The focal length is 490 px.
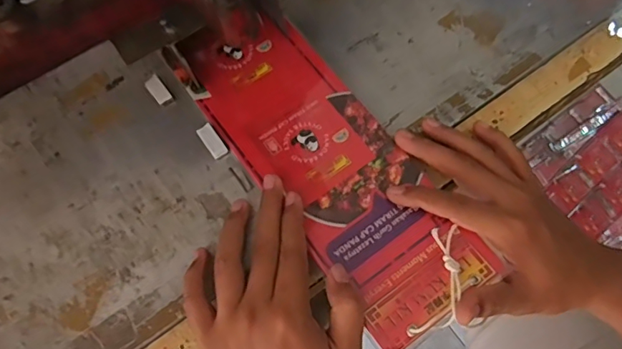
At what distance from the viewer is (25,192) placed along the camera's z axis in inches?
15.77

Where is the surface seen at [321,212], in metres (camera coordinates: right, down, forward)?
(0.009, 0.028, 0.363)

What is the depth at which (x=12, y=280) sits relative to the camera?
14.61 inches

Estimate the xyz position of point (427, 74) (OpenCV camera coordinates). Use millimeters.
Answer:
(98, -83, 409)

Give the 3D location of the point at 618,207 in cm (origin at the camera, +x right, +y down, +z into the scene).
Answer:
(82.1, 8.6, 122.1)

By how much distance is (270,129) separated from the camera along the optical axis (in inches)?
15.60

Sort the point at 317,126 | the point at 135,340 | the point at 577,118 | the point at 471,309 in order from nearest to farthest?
the point at 471,309, the point at 135,340, the point at 317,126, the point at 577,118

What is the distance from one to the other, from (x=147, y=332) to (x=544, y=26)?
397 millimetres

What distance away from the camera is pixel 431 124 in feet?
1.227

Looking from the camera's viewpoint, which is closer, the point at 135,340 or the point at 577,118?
the point at 135,340

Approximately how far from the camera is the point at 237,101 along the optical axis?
0.410 m

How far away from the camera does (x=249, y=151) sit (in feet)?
1.277

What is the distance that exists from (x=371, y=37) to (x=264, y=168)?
0.149m

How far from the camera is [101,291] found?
0.360 m

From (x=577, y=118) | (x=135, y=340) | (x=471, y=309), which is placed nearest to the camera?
(x=471, y=309)

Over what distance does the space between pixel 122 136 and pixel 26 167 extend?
0.241ft

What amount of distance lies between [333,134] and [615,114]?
1.180m

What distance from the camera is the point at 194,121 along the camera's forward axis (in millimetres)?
407

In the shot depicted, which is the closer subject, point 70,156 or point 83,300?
point 83,300

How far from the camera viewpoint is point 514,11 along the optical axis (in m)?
0.419

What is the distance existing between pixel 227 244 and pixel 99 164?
0.443 feet

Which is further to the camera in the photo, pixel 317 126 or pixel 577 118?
pixel 577 118

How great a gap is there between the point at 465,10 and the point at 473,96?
0.281 ft
